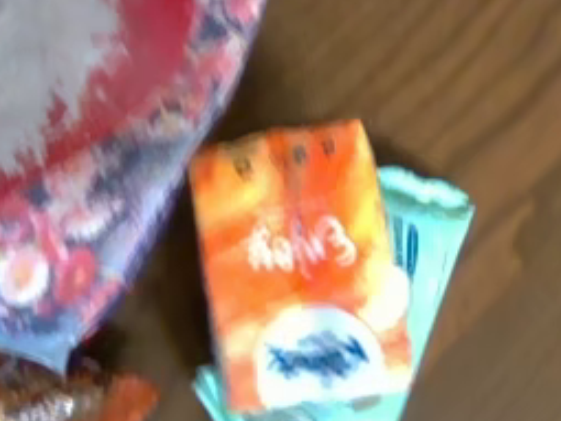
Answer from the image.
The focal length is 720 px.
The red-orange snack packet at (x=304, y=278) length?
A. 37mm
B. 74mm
B
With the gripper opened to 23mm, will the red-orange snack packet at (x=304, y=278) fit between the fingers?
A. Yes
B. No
B
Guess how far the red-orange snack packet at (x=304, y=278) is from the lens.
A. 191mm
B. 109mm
A
